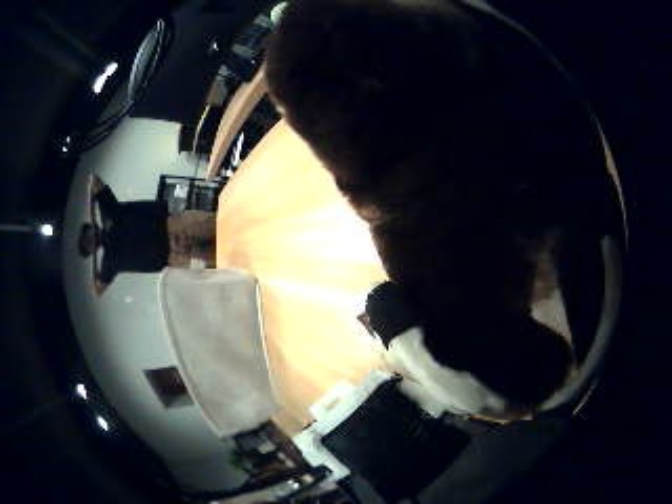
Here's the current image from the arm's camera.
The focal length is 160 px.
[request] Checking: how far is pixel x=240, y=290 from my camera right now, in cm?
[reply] 22.4
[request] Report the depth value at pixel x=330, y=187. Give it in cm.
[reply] 14.6
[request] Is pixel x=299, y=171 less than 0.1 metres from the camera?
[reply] no
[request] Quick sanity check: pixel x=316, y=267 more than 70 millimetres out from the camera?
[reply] yes
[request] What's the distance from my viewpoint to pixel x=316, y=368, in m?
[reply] 0.161
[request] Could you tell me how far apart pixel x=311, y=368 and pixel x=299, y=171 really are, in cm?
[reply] 24.5
